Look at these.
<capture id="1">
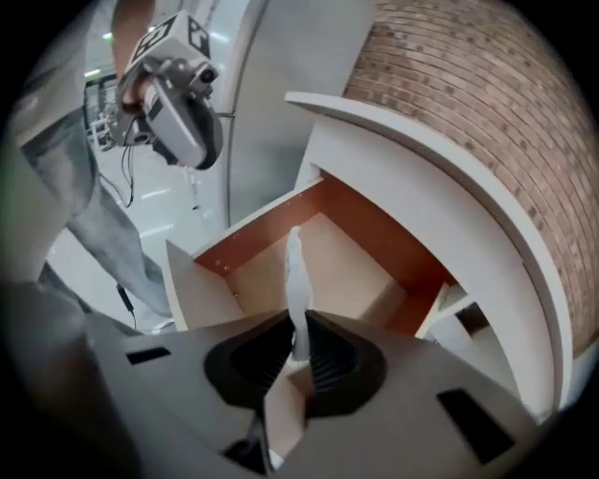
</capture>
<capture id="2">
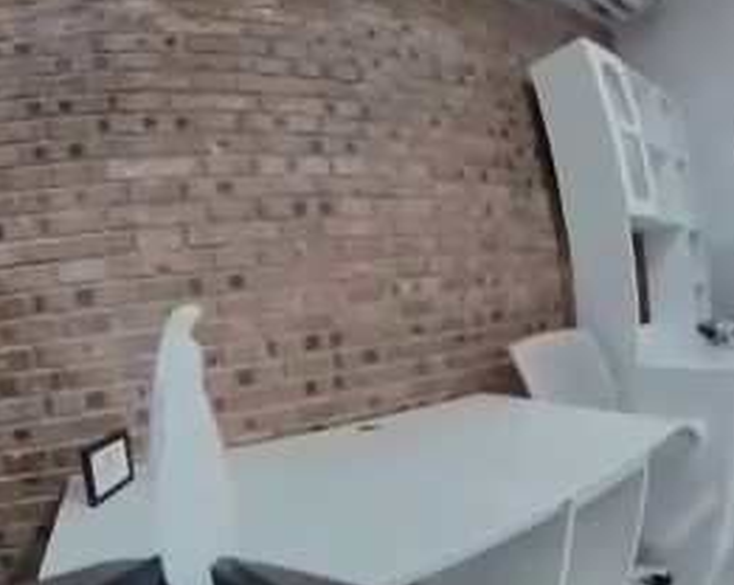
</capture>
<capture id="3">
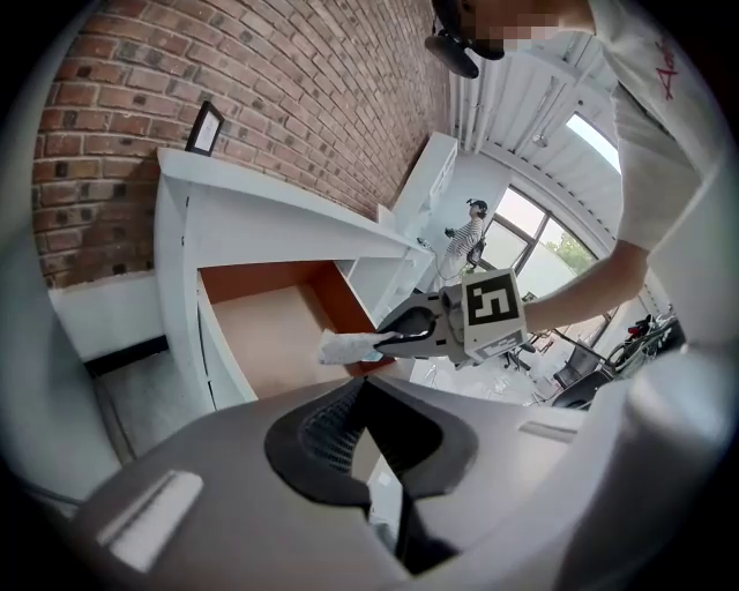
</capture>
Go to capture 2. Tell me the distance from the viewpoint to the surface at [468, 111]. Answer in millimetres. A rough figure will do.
~1595 mm

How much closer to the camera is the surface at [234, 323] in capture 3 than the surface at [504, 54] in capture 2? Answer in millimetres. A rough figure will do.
1559 mm

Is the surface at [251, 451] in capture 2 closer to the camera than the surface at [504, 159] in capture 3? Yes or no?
Yes

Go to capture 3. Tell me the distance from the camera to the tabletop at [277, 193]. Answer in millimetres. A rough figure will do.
~93 mm

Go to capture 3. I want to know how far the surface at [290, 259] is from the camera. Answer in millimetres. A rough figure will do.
~209 mm

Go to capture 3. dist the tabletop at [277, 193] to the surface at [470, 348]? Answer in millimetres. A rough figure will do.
~211 mm

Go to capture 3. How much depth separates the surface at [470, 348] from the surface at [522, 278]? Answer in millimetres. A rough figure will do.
~2515 mm

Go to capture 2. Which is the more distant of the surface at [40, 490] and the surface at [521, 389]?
The surface at [521, 389]

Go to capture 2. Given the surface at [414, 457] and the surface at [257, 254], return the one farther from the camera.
The surface at [257, 254]

